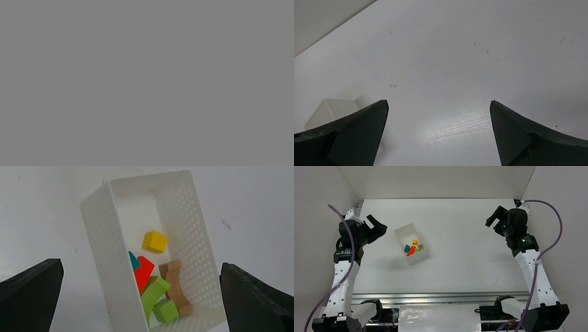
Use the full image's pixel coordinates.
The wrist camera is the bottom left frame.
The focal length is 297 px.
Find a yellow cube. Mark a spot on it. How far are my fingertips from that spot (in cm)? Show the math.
Where the fingertips would meet: pixel (139, 267), depth: about 14.9 cm
Yellow cube: pixel (154, 241), depth: about 42.1 cm
Ahead = object depth - fingertip depth = 42.1 - 14.9 = 27.2 cm
Right of the fingertips: about 1.1 cm
Down from the fingertips: about -0.7 cm
Distance = sqrt(ahead^2 + right^2 + down^2) = sqrt(27.2^2 + 1.1^2 + (-0.7)^2) = 27.2 cm
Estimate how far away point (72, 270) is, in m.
0.379
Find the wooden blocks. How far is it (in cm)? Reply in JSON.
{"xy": [152, 293], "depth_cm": 41.2}
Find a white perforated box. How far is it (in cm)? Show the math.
Position in the image: (192, 232)
Edge pixels: (99, 278), (211, 247)
Span in the image = sqrt((211 - 99)^2 + (278 - 247)^2) = 116 px
Actual span: about 15.1 cm
Distance = focal length * actual span / span in the image = 297 * 15.1 / 116 = 38.7 cm
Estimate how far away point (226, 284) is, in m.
0.134
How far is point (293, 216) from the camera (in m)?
0.639
